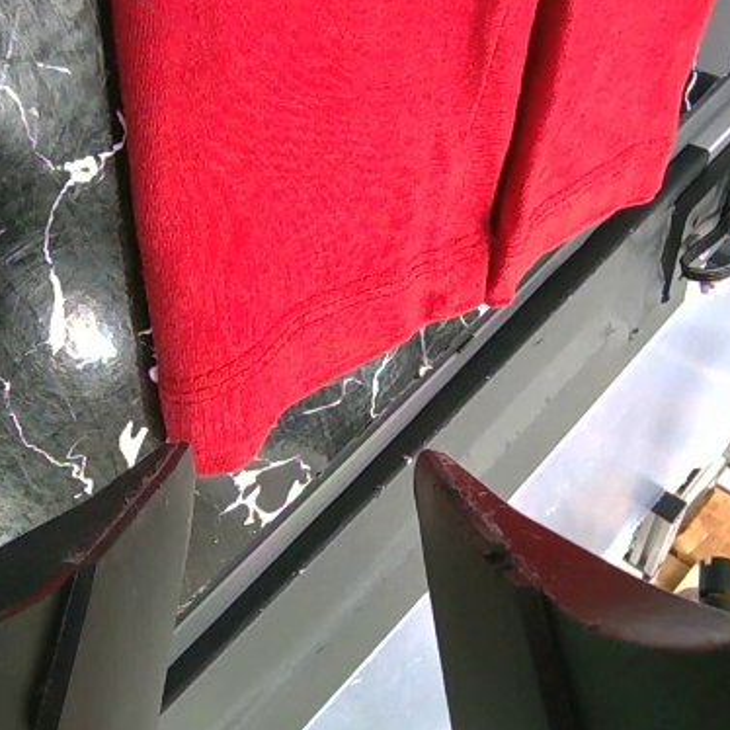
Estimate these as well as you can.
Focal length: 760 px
hand lateral shift for the red cloth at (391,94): 2.0 centimetres to the right
forward reach from the jaw tips to the red cloth: 8.7 centimetres
